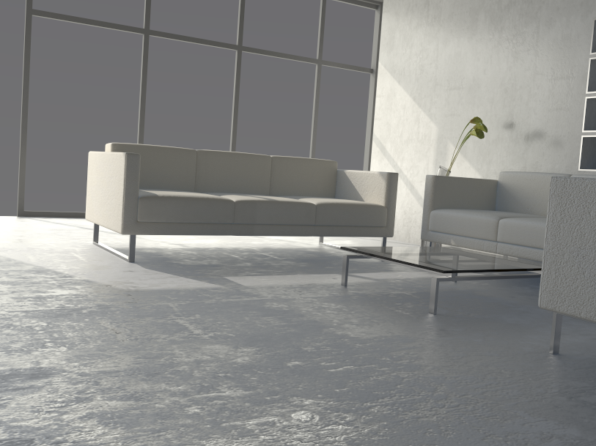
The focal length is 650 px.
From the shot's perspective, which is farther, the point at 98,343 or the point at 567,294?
the point at 567,294

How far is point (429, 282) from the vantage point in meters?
3.56

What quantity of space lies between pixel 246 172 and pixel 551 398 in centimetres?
301

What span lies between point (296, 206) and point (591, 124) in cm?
205

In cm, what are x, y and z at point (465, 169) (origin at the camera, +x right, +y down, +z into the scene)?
(133, -42, 516)

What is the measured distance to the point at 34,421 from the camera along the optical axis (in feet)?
4.38

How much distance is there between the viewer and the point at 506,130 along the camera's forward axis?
4.83 metres

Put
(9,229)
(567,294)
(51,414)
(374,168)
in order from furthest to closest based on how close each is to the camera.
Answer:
(374,168) > (9,229) > (567,294) > (51,414)

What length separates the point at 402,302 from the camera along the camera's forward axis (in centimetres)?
294

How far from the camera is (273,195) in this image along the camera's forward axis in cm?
460

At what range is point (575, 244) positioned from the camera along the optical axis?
2.06 m

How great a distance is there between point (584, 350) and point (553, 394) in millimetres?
602

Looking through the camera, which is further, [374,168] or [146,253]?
[374,168]

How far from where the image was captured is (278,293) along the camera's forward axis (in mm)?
2929

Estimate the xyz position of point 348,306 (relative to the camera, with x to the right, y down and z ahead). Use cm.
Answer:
(21, 35, 275)

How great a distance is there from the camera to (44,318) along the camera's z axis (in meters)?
2.17

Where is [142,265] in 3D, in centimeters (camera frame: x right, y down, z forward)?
(-82, 23, 343)

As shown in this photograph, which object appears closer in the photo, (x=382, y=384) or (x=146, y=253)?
(x=382, y=384)

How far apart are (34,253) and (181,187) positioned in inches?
41.1

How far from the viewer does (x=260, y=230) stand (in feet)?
12.8

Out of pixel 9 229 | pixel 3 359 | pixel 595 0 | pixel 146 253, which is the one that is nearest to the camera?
pixel 3 359

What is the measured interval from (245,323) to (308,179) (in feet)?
8.26

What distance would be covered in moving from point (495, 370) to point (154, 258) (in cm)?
227
